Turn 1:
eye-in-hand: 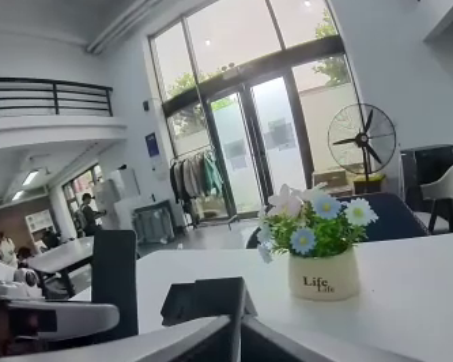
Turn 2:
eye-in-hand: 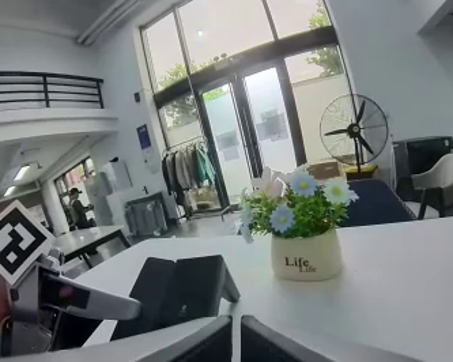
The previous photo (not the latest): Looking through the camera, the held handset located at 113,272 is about 0.17 meters away.
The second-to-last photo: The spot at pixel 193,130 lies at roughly 4.00 meters from the camera.
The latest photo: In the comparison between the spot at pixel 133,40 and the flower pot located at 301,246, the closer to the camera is the flower pot located at 301,246.
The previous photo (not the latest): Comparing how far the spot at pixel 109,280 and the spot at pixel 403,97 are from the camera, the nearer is the spot at pixel 109,280.
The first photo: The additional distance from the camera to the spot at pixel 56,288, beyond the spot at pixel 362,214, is 1.95 meters.
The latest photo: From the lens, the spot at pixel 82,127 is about 3.67 meters away.
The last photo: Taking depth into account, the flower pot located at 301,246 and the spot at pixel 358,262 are 0.12 meters apart.
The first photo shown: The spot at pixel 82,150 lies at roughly 4.76 meters from the camera.
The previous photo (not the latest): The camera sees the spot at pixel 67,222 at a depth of 5.60 meters.
